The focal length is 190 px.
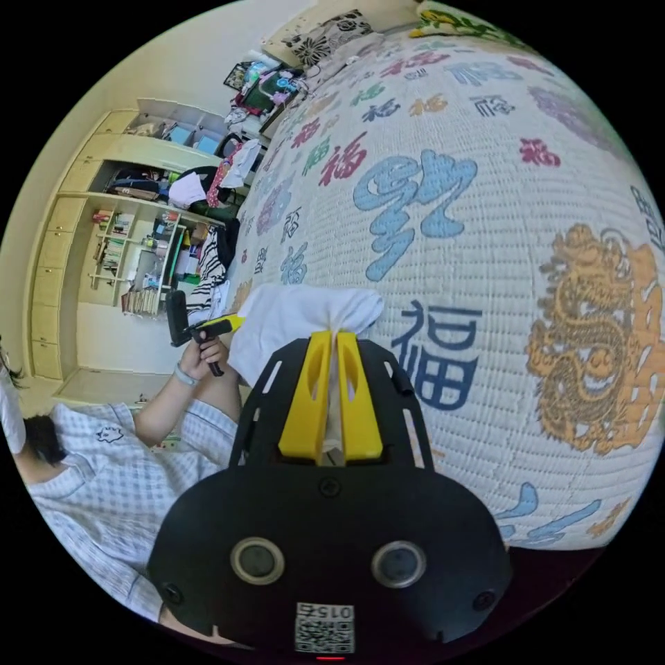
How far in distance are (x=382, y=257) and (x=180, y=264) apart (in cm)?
248.4

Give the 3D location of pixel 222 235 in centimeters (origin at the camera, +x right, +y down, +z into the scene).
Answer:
(-41.5, -37.5, 58.7)

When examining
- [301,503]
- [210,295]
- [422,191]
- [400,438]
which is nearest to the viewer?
[301,503]

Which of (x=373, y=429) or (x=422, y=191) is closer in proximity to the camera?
(x=373, y=429)

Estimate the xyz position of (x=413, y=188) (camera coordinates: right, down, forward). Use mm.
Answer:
(80, -152, 154)

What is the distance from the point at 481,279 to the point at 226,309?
25.29 inches

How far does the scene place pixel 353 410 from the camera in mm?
72

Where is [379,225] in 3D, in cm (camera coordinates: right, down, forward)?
(4.7, -11.9, 18.2)

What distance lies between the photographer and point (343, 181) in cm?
22.8

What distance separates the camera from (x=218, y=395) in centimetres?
44.7

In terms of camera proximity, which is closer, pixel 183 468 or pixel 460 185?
pixel 460 185

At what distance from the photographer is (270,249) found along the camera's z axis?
1.213 feet

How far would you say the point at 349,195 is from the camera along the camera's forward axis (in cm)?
21.6

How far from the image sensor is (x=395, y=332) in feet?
0.546

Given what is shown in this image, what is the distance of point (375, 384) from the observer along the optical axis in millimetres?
83

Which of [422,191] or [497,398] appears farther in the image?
[422,191]

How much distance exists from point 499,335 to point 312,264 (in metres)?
0.234

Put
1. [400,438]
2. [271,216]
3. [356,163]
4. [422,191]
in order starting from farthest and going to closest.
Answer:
[271,216], [356,163], [422,191], [400,438]

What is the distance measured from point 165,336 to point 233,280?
220.8cm

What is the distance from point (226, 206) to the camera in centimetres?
117.8

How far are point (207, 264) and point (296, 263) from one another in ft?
1.775

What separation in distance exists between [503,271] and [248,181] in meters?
1.807

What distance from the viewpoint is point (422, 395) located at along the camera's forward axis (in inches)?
5.58
